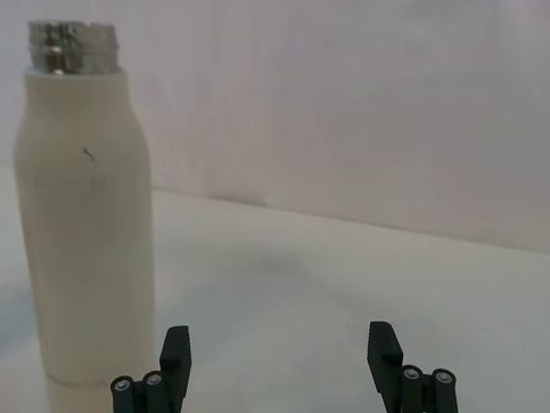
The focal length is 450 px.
> Compare the depth of the spot at pixel (205,99) and the spot at pixel (425,326); which is closer to the camera?
It's the spot at pixel (425,326).
> The spot at pixel (65,393) and the spot at pixel (401,49): which of them is farther from the lens?
That would be the spot at pixel (401,49).
> Which one is more in the foreground, the spot at pixel (244,316) or the spot at pixel (224,269)?
The spot at pixel (244,316) is nearer.
> At what distance from the camera does the spot at pixel (185,348) appear (centimeters)? Round it.
Approximately 16 cm.
> How far would I have to move to get from the spot at pixel (185,348) to the spot at pixel (205,99) in a straight line (centimeters)? Round it.
Looks like 43 cm.
